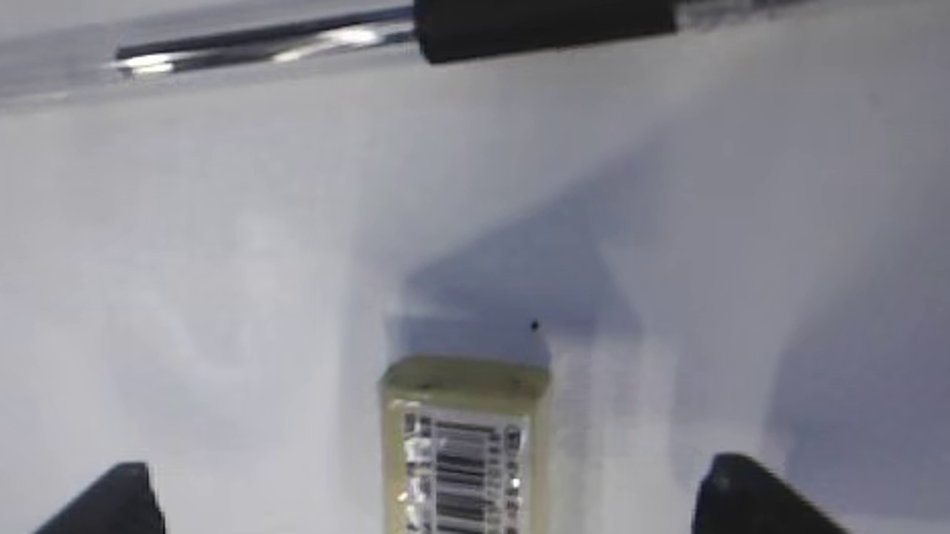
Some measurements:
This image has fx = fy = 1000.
In the approach direction, what's the distance between the fingertips and the pen at (467,9) in meters? Answer: approx. 0.019 m
how do i move the hand so it points straight at the pen at (467,9), left/right and up/down
[meters] Answer: right 0.006 m, up 0.053 m
